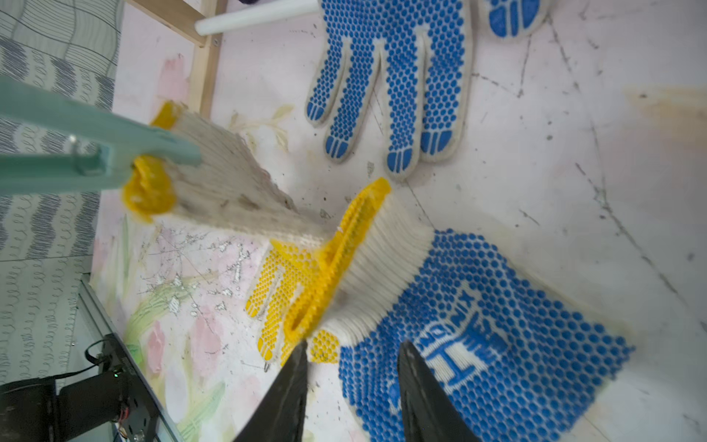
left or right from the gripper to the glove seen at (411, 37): Right.
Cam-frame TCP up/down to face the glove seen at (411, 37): Up.
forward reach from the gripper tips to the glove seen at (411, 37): 11.5 cm.
